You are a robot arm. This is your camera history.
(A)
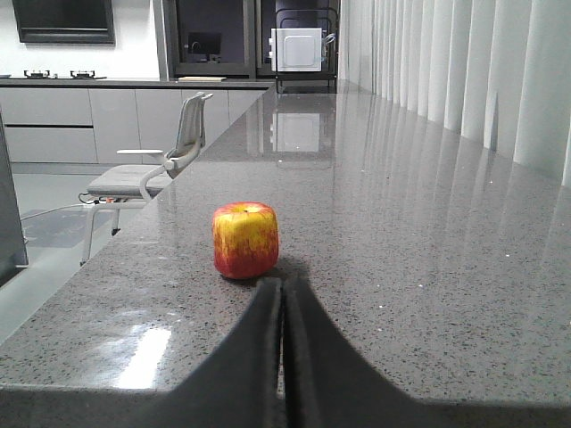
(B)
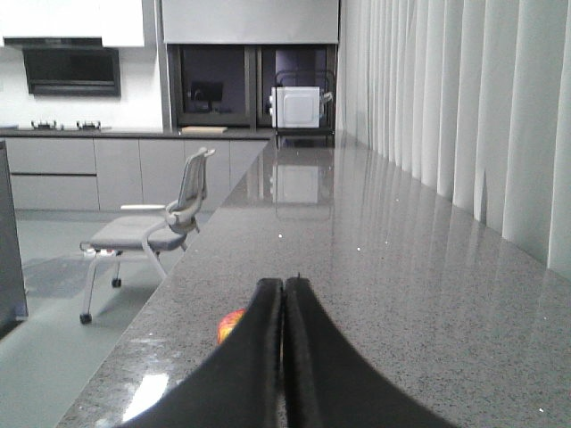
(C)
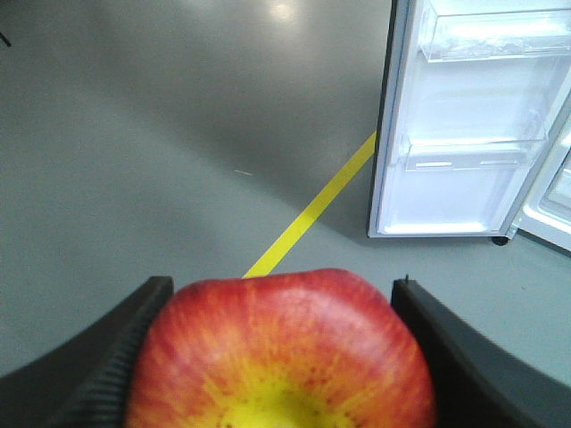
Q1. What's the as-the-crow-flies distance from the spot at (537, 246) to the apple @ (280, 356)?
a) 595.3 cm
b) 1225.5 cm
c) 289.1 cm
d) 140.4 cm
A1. d) 140.4 cm

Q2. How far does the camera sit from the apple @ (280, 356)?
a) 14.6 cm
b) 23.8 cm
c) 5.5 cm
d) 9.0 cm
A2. d) 9.0 cm

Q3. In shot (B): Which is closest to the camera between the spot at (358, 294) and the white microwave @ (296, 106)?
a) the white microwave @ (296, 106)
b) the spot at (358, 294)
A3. b) the spot at (358, 294)

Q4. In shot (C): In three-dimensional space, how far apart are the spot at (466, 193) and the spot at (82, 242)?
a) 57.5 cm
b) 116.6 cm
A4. b) 116.6 cm

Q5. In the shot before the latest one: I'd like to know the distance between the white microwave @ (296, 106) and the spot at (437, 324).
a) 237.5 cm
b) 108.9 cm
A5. a) 237.5 cm

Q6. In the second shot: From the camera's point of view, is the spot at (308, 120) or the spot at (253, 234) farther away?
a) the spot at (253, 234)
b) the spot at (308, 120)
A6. b) the spot at (308, 120)

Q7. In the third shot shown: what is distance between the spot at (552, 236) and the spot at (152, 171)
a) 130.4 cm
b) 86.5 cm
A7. a) 130.4 cm

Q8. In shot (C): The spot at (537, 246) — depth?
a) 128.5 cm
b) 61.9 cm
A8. a) 128.5 cm

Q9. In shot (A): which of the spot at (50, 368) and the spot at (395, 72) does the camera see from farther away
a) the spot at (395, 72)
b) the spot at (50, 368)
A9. a) the spot at (395, 72)

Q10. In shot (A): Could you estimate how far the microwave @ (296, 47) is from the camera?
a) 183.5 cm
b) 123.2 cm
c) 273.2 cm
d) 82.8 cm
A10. c) 273.2 cm

